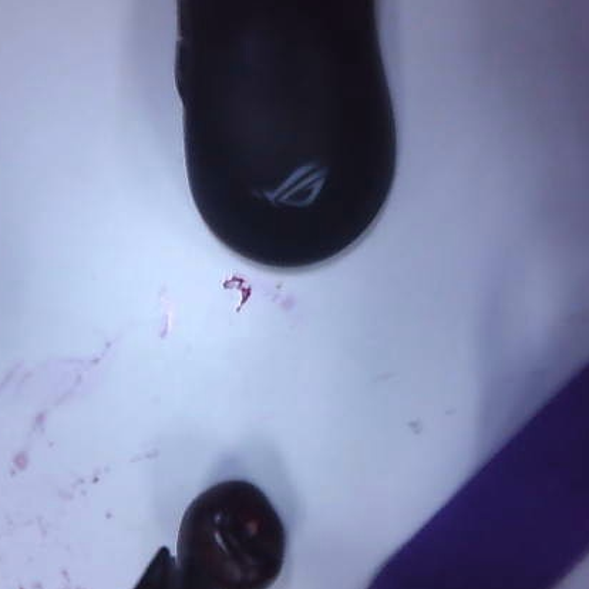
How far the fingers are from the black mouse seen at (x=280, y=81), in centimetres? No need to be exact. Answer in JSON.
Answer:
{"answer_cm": 14}
